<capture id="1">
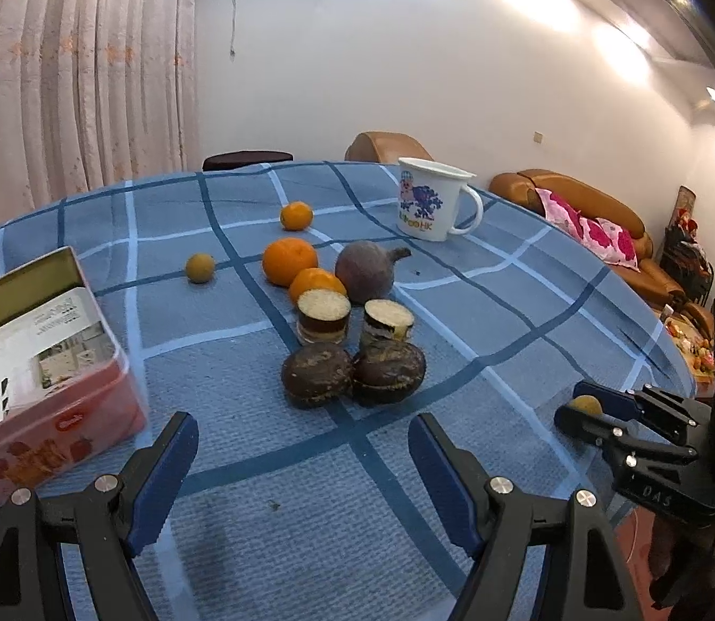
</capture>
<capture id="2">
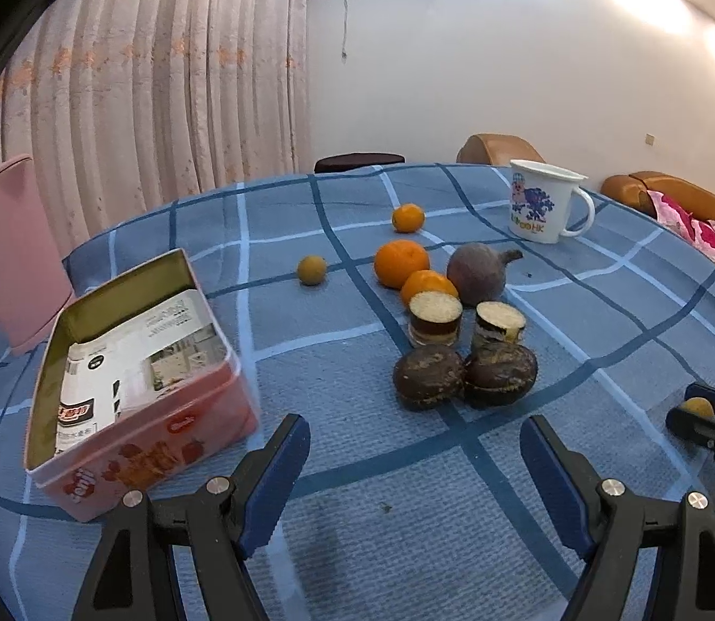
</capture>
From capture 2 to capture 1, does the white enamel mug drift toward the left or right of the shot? left
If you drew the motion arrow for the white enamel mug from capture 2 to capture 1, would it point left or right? left
